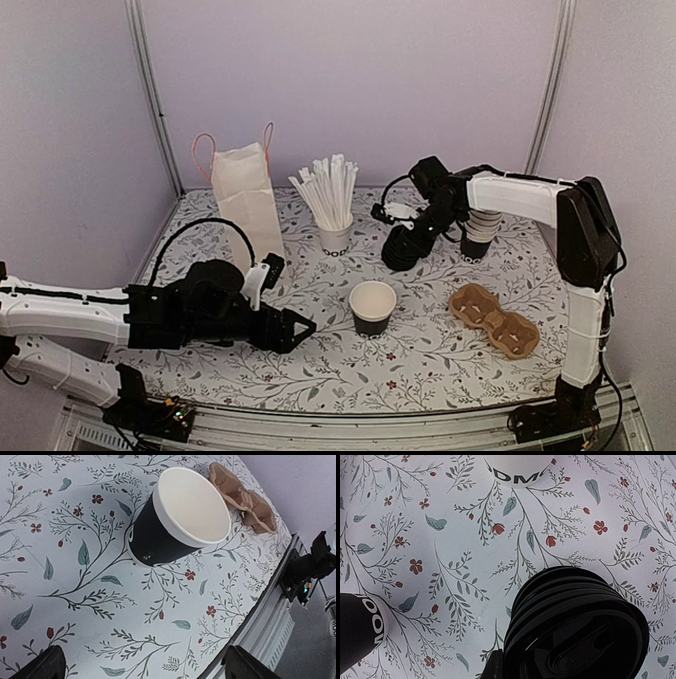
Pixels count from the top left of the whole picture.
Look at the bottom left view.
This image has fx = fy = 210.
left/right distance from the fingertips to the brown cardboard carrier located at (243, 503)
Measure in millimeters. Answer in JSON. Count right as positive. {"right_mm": 201}
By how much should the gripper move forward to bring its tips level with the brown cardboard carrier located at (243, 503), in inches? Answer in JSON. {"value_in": 12.9}
